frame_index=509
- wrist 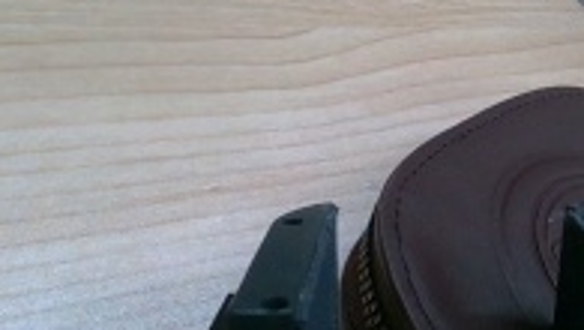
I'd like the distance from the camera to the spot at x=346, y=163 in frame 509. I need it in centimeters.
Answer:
Roughly 16.0 centimetres
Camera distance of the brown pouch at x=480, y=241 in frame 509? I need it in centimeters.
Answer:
Roughly 10.0 centimetres
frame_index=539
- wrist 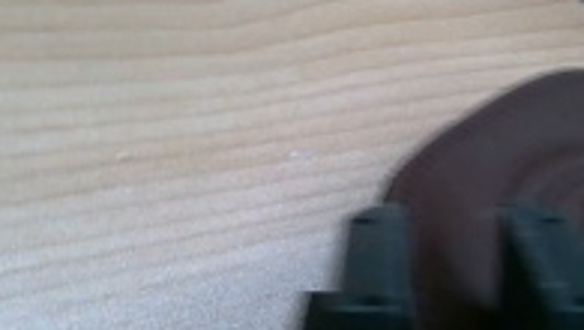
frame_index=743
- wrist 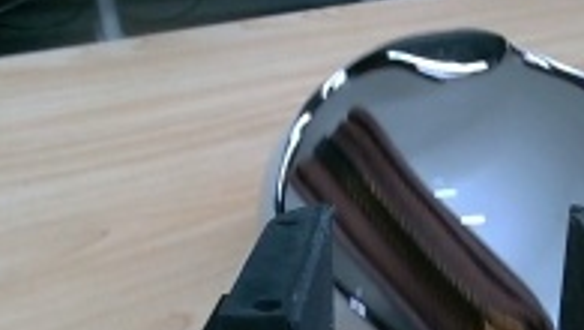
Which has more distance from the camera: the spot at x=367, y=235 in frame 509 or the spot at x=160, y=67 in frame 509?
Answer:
The spot at x=160, y=67 in frame 509
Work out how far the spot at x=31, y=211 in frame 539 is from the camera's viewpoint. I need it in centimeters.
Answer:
Roughly 12.9 centimetres
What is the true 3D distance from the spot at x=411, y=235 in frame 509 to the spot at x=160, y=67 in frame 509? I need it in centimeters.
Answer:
Roughly 8.6 centimetres
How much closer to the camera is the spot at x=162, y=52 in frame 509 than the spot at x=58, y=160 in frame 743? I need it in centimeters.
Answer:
18.0 centimetres
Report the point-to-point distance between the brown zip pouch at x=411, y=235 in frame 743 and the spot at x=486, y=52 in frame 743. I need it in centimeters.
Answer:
Roughly 8.6 centimetres
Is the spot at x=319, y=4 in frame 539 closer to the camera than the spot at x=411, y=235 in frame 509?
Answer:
No
